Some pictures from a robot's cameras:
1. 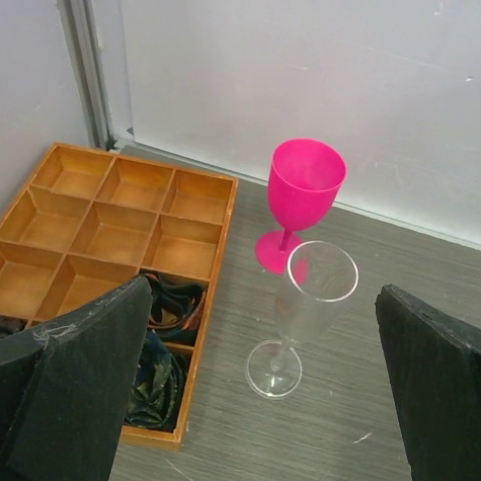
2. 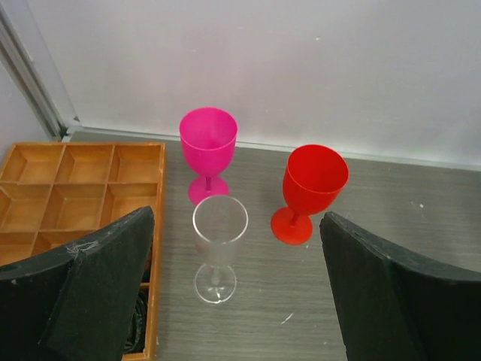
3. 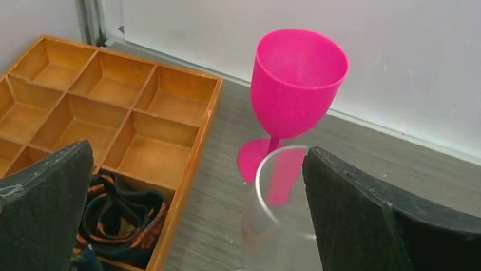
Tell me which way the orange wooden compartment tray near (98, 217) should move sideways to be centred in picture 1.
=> right
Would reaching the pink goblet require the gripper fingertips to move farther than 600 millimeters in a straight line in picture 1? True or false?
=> false
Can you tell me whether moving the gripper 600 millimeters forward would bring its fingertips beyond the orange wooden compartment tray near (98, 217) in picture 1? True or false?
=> true
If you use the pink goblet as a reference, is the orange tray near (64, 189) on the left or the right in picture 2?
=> left
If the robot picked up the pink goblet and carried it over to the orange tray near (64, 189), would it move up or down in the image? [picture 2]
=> down
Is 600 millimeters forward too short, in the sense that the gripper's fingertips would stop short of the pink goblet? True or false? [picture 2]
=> false
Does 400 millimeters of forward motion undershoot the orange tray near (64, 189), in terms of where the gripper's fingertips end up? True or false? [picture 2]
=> false
